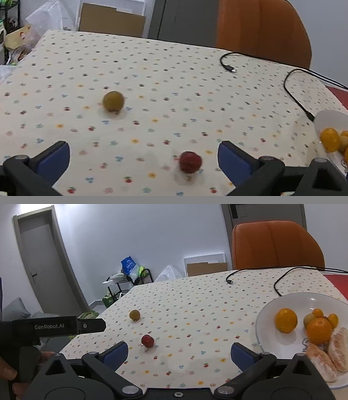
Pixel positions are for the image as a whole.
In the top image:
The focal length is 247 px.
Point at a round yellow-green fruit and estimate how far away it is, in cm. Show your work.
Position in the image: (113, 101)
Edge pixels: (108, 112), (118, 91)
Span in the image = sqrt((118 - 108)**2 + (112 - 91)**2) = 23 px
Real span ~ 3.0 cm
Depth = focal length * real span / span in the image = 247 * 3.0 / 23 = 32.2 cm
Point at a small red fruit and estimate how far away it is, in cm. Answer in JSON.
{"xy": [190, 162], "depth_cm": 24.3}
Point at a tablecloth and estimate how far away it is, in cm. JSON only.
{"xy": [180, 76], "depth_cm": 42.9}
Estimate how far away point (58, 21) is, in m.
1.49
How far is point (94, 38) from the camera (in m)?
0.50
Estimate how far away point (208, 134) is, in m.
0.31
